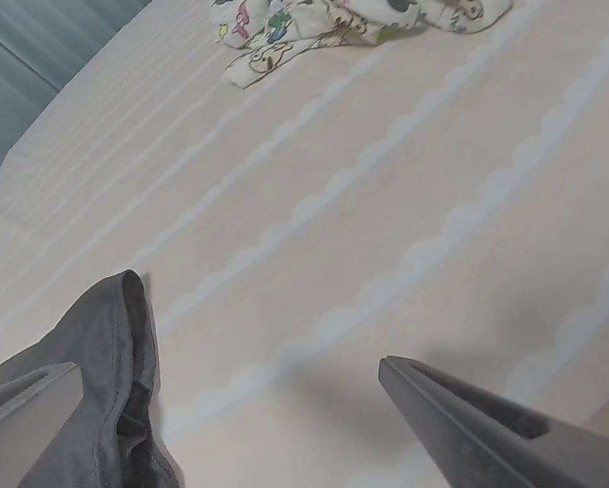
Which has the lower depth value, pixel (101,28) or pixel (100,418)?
That would be pixel (100,418).
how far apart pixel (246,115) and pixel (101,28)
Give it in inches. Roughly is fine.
My estimate is 58 inches.
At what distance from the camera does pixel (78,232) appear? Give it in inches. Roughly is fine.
Estimated at 14 inches.
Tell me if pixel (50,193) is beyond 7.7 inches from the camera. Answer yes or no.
Yes.
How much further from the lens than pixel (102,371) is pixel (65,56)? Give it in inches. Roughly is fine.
My estimate is 36 inches.
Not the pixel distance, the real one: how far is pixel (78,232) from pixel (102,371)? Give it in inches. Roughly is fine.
It comes to 9 inches.
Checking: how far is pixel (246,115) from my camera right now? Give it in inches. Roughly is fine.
12 inches.
